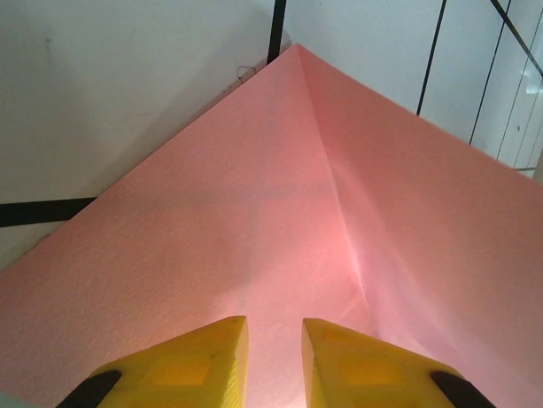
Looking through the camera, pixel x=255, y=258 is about 4.2 inches away.
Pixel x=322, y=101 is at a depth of 3.9 inches.
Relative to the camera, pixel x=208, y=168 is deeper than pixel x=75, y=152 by 0.9 inches.
